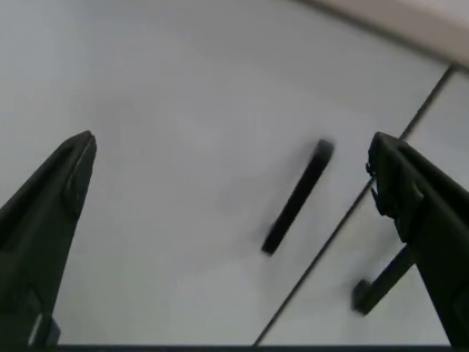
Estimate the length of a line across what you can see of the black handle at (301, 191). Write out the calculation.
Physical span ≈ 10.1 cm
Endpoints: (267, 253), (330, 140)
Span in pixels = √((330 - 267)² + (253 - 140)²) = 129 px
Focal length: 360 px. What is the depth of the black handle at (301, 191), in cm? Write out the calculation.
Depth = focal length · physical span / span in pixels = 360 · 10.1 / 129 = 28.2 cm
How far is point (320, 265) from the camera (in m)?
0.306
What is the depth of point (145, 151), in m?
0.322
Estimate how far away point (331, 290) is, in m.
0.310
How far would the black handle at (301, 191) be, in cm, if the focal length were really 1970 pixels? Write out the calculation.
Depth = focal length · physical span / span in pixels = 1970 · 10.1 / 129 = 154.2 cm
